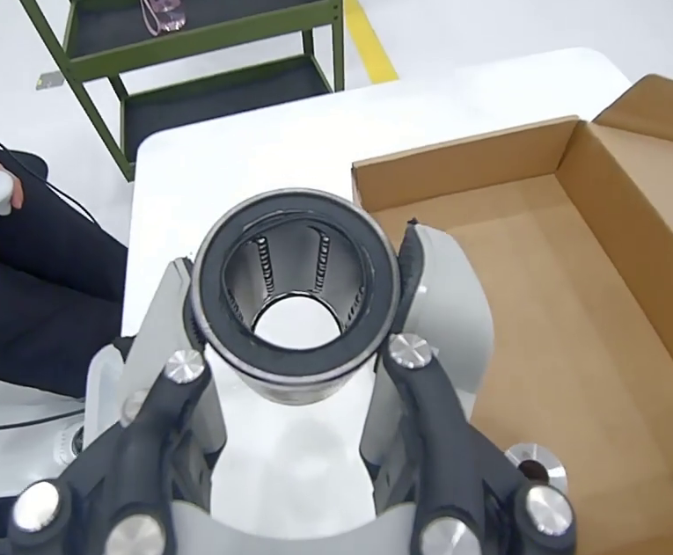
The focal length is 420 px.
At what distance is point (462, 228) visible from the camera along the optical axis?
39.5cm

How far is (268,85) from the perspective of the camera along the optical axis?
1.23 meters

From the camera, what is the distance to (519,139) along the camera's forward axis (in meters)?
0.37

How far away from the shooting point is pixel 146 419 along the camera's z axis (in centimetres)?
7.7

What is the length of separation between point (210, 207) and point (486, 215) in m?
0.28

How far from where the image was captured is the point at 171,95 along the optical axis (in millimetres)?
1236

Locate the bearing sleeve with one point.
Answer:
(296, 306)

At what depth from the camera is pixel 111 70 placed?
87.5cm

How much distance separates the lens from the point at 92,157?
1.32 meters

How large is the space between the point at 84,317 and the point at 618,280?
0.62 meters

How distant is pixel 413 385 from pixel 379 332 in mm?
21

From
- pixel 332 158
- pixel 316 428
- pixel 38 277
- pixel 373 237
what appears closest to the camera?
pixel 373 237

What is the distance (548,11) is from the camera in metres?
1.62

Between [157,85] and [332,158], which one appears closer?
[332,158]

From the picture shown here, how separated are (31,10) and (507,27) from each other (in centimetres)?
157.6

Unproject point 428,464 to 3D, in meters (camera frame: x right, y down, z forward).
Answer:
(0.015, 0.031, 0.072)

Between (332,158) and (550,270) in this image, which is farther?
(332,158)

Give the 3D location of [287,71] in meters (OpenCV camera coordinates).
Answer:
(-0.155, -0.635, 1.258)
